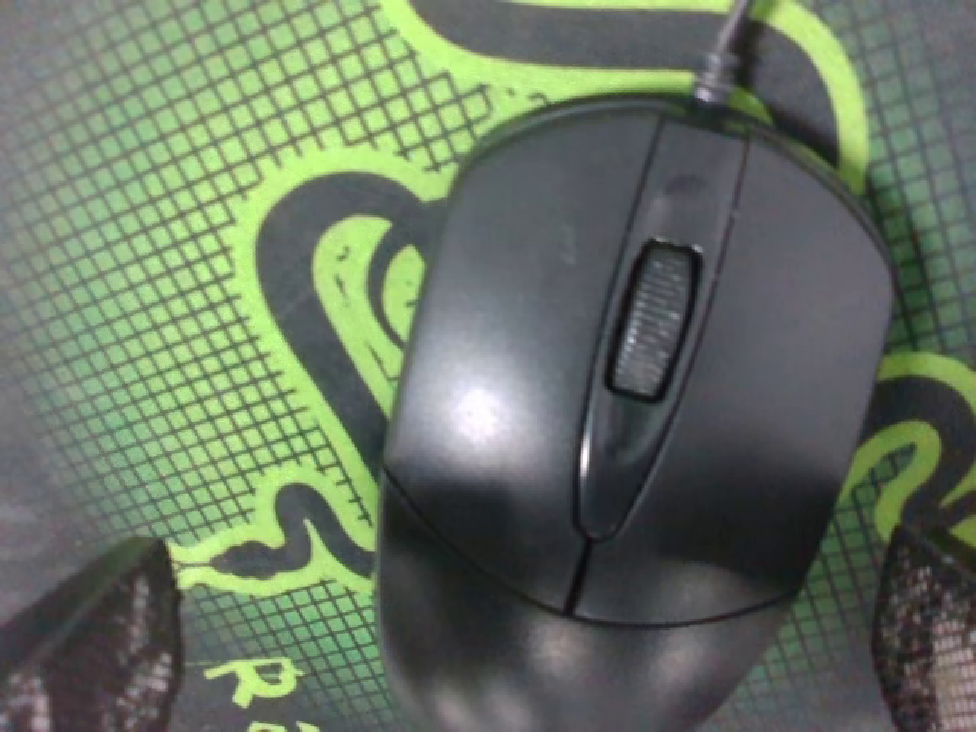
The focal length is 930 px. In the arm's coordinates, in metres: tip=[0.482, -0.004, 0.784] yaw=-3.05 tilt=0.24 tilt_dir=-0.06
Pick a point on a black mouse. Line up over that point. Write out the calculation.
Black mouse: at (504, 382)
Where the gripper would land: (510, 598)
Offset right in the picture: about -0.002 m
Offset up in the picture: about 0.028 m
Picture right, in the arm's axes = (cos(yaw), sin(yaw)) = (cos(-3.05), sin(-3.05)) = (-0.996, -0.091)
Picture up, in the arm's axes = (-sin(yaw), cos(yaw)) = (0.091, -0.996)
Move = offset right * picture right + offset up * picture up = -0.002 * (-0.996, -0.091) + 0.028 * (0.091, -0.996) = (0.005, -0.028) m
Target = tip + move = (0.482, -0.004) + (0.005, -0.028) = (0.487, -0.032) m
Distance to move = sqrt(0.005^2 + (-0.028)^2) = 0.028 m
Lined up already (within 0.02 m)? 0.028 >= 0.02, so no
